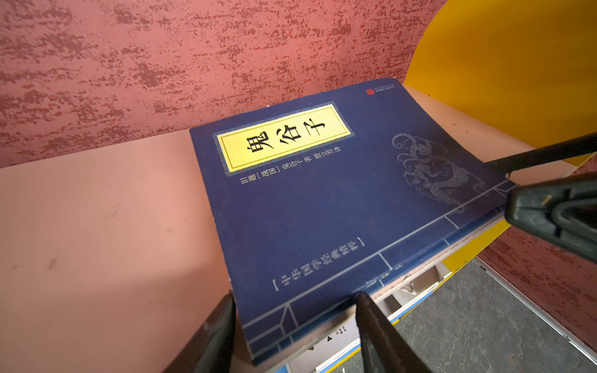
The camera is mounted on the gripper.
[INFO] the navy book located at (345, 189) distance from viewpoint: 12.7 cm
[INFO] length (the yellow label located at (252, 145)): 9.0 cm
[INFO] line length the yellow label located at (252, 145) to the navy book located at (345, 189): 6.6 cm
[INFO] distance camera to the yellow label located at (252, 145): 13.9 cm
